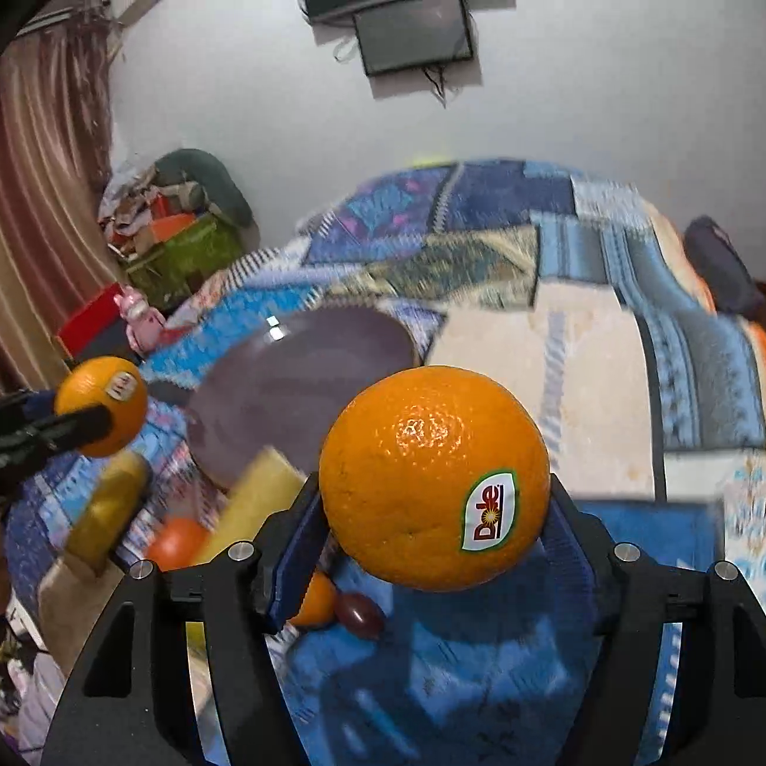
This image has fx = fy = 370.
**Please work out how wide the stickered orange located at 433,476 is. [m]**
0.064 m

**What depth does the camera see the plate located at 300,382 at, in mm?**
282 mm

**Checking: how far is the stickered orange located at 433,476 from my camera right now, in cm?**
8.5 cm

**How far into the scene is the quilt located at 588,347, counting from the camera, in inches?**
9.2 in

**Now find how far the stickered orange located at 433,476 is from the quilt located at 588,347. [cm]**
19.1 cm

